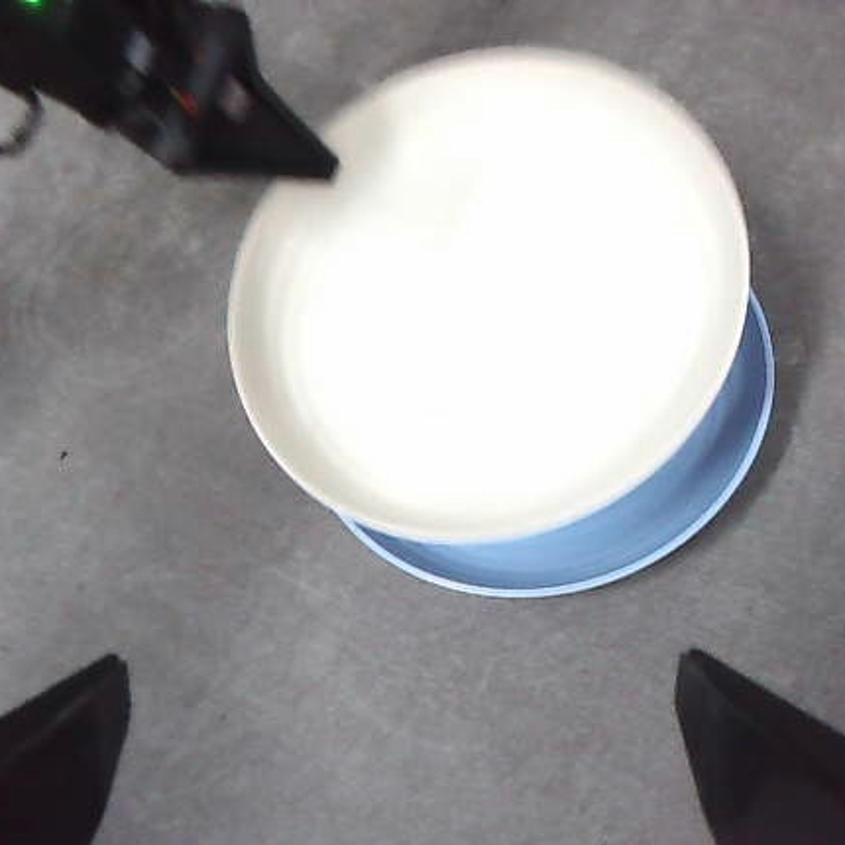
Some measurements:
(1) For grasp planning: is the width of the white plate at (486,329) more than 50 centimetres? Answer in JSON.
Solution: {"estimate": false}
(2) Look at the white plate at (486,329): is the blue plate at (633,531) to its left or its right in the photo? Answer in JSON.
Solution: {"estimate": "right"}
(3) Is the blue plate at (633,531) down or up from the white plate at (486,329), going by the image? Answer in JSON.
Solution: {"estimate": "down"}
